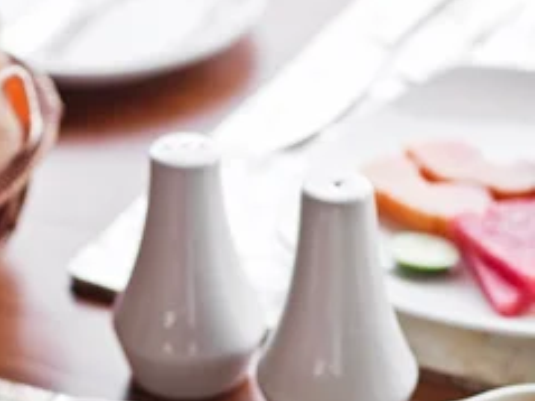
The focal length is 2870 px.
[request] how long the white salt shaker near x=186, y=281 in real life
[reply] About 10.4 centimeters.
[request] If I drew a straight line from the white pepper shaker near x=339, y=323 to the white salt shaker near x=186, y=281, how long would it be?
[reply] It comes to 6.9 centimeters.
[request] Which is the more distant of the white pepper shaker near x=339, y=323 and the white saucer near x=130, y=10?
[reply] The white saucer lies farther out.
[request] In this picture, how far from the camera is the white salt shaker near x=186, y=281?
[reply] Looks like 112.9 centimeters.
